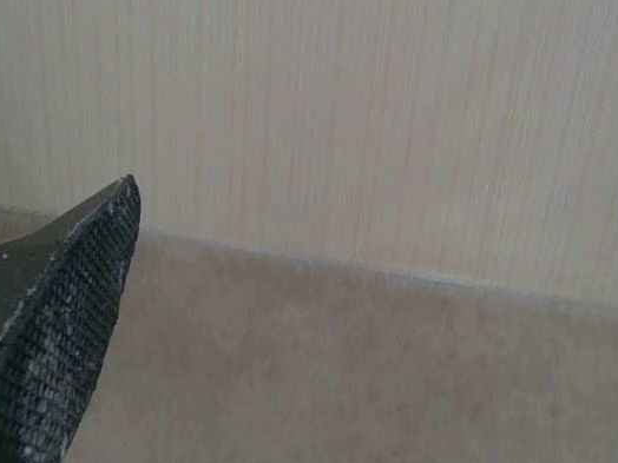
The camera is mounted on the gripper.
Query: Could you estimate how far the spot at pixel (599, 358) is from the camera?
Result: ~31.6 inches
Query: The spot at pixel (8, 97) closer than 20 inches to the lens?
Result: Nope
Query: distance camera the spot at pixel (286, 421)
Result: ~26.4 inches
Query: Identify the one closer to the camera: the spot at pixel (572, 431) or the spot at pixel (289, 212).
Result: The spot at pixel (572, 431)
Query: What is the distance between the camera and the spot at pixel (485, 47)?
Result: ~29.6 inches
